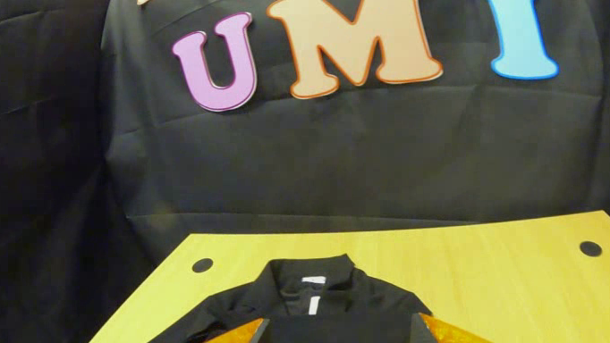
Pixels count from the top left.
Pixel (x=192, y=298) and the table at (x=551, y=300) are 24.6 inches apart.
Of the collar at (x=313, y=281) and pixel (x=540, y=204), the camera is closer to the collar at (x=313, y=281).
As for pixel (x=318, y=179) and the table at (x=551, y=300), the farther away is pixel (x=318, y=179).
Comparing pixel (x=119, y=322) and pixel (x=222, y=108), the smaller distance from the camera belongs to pixel (x=119, y=322).
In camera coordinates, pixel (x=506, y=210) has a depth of 23.3 inches.
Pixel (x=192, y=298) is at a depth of 18.9 inches.
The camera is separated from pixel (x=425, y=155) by 25.5 inches.
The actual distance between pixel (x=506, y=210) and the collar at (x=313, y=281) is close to 20.0 inches.
